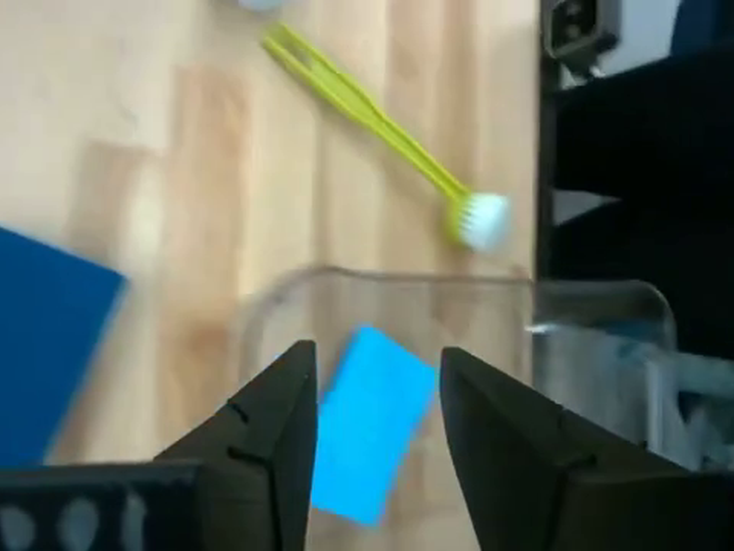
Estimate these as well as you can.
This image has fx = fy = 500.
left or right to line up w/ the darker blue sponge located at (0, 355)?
Left.
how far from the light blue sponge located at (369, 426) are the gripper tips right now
Roughly 7.9 inches.
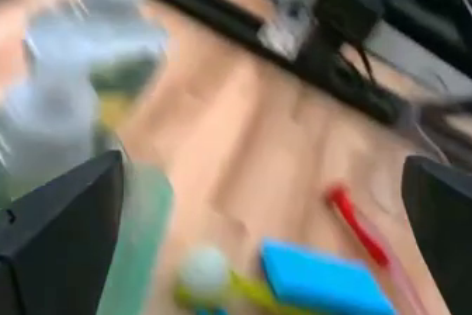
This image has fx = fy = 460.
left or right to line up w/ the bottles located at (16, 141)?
Left.
